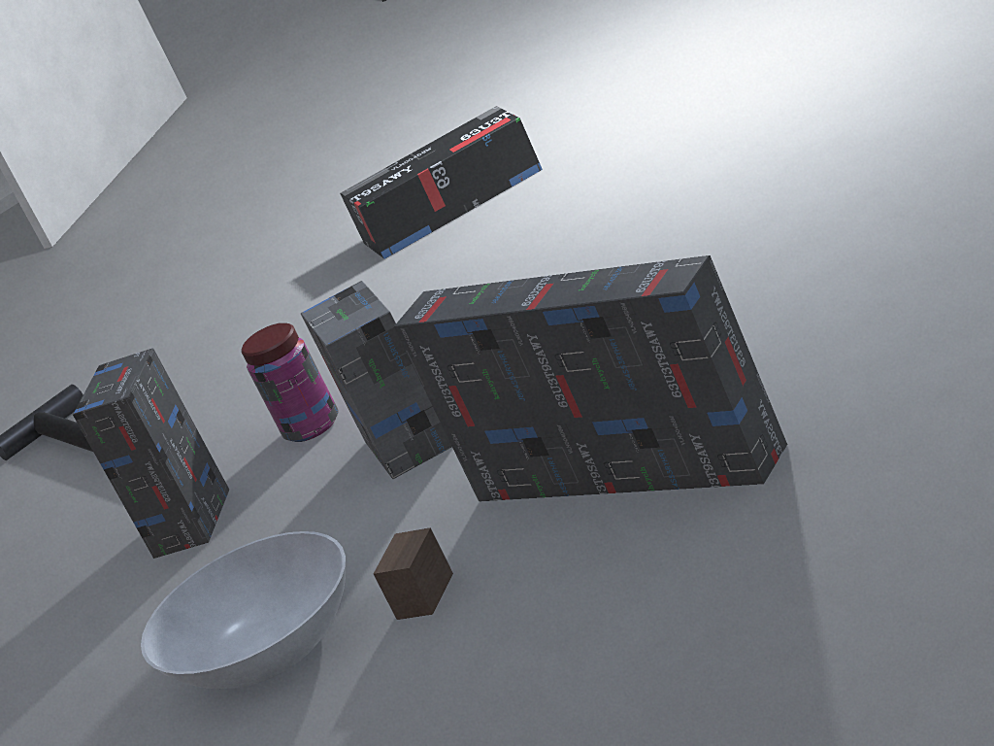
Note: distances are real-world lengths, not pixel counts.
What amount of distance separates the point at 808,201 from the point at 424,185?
0.491 m

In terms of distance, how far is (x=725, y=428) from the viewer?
191.3cm

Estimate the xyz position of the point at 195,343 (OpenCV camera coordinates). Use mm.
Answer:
(-338, -33, 2667)

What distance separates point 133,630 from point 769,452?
0.611 metres

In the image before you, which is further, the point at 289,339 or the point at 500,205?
the point at 500,205

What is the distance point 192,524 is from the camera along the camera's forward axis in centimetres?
222.6

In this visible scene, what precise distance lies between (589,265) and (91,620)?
621 millimetres

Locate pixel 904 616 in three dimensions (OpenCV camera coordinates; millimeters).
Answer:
(291, 174, 1701)

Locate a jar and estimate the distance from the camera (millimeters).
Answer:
(289, 383), 2303 millimeters

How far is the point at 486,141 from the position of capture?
2660 mm

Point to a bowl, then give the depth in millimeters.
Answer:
[248,612], 2065 millimeters

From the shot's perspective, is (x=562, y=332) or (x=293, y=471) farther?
(x=293, y=471)

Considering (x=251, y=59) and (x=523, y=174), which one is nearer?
(x=523, y=174)

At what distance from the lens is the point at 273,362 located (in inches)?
90.42

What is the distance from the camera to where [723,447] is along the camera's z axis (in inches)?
75.80

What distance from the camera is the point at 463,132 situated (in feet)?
8.846

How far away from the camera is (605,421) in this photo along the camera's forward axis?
1968mm

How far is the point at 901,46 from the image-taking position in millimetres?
2588

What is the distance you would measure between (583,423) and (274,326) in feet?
1.519
